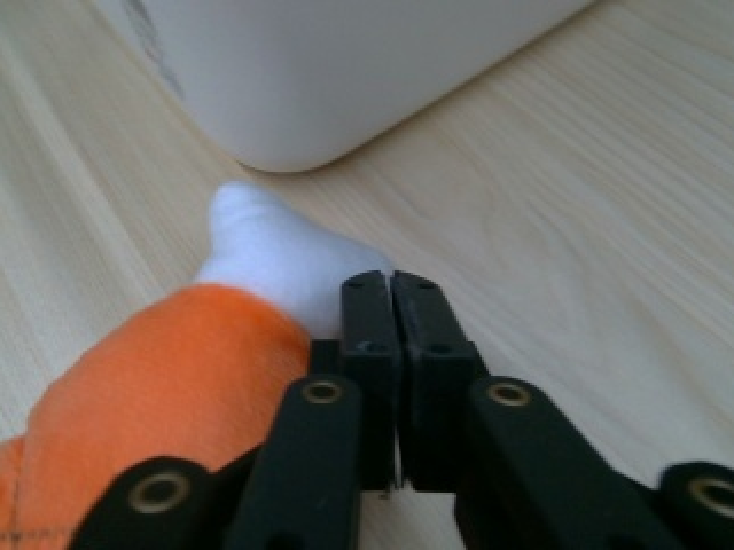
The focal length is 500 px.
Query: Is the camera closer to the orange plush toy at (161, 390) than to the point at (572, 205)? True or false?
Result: True
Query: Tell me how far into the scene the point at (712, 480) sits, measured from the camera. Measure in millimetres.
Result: The depth is 58 millimetres.
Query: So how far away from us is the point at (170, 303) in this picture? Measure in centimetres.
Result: Estimated at 11.1 centimetres.
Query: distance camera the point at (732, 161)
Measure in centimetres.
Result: 18.1 centimetres or so.
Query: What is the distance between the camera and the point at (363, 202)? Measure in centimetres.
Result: Somewhere near 17.3 centimetres.
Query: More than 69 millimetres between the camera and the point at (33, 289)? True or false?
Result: True
